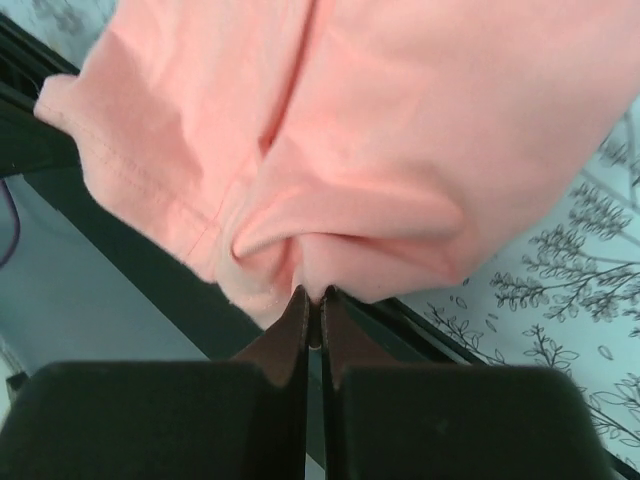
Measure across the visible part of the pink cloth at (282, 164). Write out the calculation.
Physical span ~ 19.9 cm
Opposite edges: (82, 164), (582, 164)
Span in the image = 582 - 82 = 500 px
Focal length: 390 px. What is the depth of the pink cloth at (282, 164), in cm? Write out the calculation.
Depth = focal length * physical span / span in the image = 390 * 19.9 / 500 = 15.5 cm
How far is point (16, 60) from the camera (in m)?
0.311
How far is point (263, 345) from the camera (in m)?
0.089
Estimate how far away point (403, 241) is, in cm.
14.4
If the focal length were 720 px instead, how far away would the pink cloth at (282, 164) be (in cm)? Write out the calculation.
Depth = focal length * physical span / span in the image = 720 * 19.9 / 500 = 28.7 cm
